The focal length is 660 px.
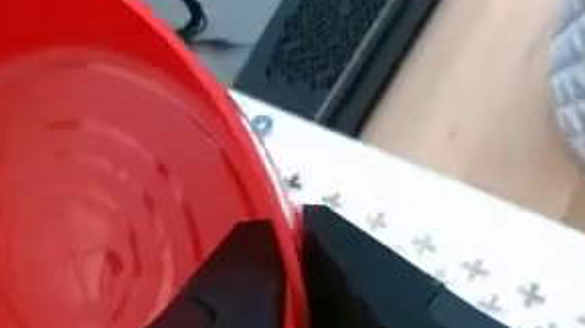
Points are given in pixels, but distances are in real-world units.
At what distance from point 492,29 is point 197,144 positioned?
1.021 ft

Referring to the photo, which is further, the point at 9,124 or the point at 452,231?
the point at 452,231

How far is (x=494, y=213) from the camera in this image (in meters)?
0.20

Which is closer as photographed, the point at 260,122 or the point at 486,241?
the point at 486,241

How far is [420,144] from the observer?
369 millimetres

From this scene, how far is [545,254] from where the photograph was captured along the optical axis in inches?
7.62

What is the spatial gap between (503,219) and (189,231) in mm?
110

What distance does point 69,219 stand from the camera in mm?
132

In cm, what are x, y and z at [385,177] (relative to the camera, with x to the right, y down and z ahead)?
(2.9, 0.4, 21.6)

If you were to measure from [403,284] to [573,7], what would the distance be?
0.754 ft

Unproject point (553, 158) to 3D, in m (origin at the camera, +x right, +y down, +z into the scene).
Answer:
(0.131, -0.003, 0.349)

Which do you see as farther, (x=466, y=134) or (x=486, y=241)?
(x=466, y=134)

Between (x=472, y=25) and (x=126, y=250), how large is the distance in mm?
316

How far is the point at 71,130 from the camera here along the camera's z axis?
0.13 metres

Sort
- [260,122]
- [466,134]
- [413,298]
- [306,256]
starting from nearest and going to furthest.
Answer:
[413,298] → [306,256] → [260,122] → [466,134]

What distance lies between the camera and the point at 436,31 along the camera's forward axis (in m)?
0.40

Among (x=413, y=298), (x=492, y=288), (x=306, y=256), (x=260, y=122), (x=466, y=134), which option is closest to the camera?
(x=413, y=298)

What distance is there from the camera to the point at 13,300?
134 millimetres

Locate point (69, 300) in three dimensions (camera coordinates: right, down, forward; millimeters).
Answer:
(-46, 28, 133)

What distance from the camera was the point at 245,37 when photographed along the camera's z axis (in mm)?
1533

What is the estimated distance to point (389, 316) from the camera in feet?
0.23

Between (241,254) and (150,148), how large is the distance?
47mm
